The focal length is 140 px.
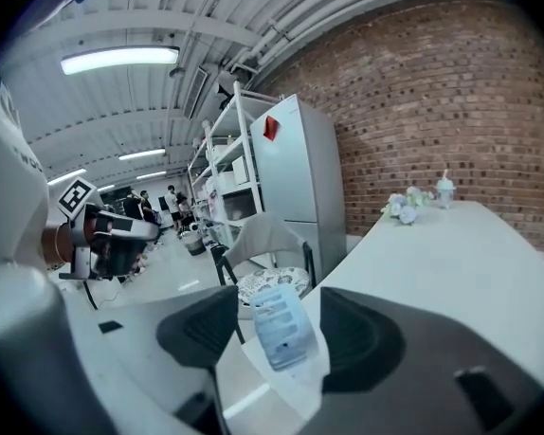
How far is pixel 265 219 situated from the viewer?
958 millimetres

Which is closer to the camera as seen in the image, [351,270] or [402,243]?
[351,270]

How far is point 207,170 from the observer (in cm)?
209.0

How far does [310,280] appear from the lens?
67.8 cm

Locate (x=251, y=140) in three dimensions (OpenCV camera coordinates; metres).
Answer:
(-0.186, -0.678, 1.173)

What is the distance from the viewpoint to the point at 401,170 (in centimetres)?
82.7

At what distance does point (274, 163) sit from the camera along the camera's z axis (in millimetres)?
1011

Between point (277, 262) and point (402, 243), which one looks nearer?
point (402, 243)

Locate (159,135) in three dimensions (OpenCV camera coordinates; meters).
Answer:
(-2.726, -1.935, 2.687)

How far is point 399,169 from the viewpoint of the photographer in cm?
83.7

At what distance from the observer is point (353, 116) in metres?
0.967

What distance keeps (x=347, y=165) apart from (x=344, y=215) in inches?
18.38

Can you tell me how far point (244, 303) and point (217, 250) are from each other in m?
1.561

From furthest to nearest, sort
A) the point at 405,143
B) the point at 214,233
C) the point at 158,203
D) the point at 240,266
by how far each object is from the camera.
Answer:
1. the point at 158,203
2. the point at 214,233
3. the point at 240,266
4. the point at 405,143

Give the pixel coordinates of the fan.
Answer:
[281,325]

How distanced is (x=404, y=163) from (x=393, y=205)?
0.732 meters

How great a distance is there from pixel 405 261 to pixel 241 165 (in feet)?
4.583

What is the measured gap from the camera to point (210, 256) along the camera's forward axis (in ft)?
8.019
